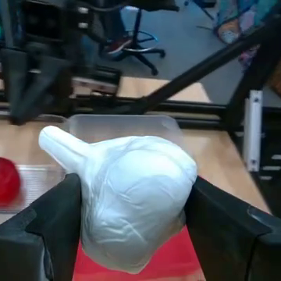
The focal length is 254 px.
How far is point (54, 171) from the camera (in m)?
0.418
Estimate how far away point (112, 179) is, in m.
0.090
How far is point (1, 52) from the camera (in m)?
0.252
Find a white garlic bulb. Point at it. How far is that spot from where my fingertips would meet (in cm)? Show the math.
Where the fingertips would meet: at (132, 187), depth ≈ 11.0 cm
White garlic bulb: at (130, 194), depth ≈ 8.7 cm
Ahead = object depth − fingertip depth = 8.7 − 11.0 = -2.3 cm
Right of the fingertips ≈ -0.3 cm
Down from the fingertips ≈ -0.1 cm
Total distance = √(ahead² + right² + down²) = √((-2.3)² + (-0.3)² + (-0.1)²) = 2.3 cm
